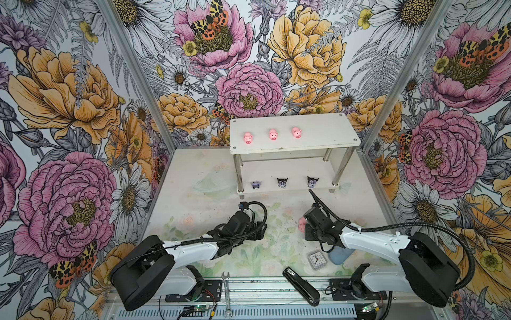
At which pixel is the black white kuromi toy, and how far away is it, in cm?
(282, 182), 93.7 cm
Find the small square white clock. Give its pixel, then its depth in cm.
(317, 259), 80.7 cm
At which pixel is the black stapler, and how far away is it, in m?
(305, 290), 0.706 m
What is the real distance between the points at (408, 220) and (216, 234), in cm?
86.8
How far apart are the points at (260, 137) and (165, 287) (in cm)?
55.2
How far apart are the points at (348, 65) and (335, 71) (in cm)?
5.8
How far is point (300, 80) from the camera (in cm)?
95.6
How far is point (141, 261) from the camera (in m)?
0.471
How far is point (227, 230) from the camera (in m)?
0.681
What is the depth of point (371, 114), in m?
1.107
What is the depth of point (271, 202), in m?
0.996
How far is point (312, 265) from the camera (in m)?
0.787
